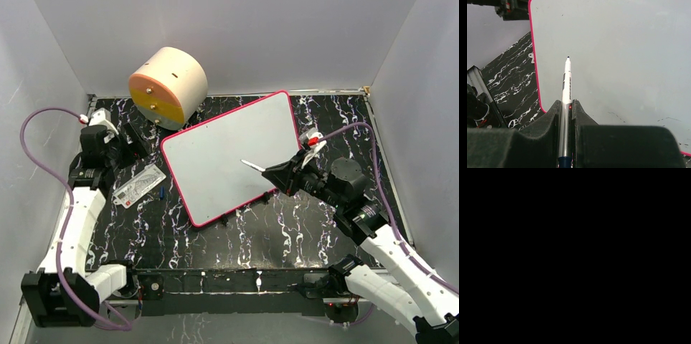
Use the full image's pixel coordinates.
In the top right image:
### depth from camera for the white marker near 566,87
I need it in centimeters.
15.4 cm.

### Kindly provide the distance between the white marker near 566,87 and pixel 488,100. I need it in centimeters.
52.8 cm.

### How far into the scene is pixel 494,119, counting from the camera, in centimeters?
50.4 cm.

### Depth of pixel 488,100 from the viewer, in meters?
0.562 m.

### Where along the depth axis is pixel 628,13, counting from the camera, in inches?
9.9 in.

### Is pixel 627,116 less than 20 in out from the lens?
Yes.

